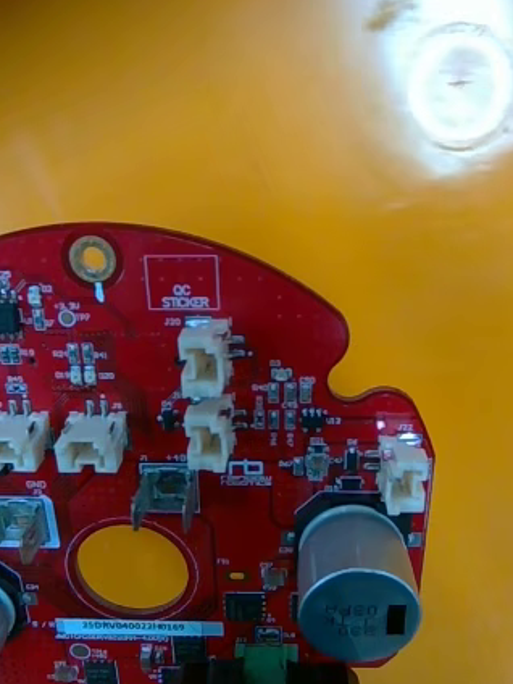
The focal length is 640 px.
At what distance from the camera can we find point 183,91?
0.12 metres

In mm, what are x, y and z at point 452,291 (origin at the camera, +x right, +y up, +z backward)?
(37, 9, -120)

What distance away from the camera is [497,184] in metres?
0.12

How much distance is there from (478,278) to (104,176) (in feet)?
0.24

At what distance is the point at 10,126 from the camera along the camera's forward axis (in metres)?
0.12

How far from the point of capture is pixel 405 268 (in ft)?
0.40

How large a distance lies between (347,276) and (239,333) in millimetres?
35

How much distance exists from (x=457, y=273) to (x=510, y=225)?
0.50 inches

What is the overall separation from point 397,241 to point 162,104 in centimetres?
5.1

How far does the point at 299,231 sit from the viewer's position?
12.1 cm

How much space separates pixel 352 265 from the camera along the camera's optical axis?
12.1 centimetres

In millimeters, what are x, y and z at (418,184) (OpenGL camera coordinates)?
(30, 29, -118)

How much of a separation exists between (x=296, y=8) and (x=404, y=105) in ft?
0.08

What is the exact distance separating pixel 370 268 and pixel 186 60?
0.05 meters

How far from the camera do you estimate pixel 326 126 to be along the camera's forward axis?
0.386 ft

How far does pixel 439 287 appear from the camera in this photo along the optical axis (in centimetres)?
12.0

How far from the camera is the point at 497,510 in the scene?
127mm

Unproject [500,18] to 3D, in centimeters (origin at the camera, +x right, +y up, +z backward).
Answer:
(4.2, 5.6, -11.1)
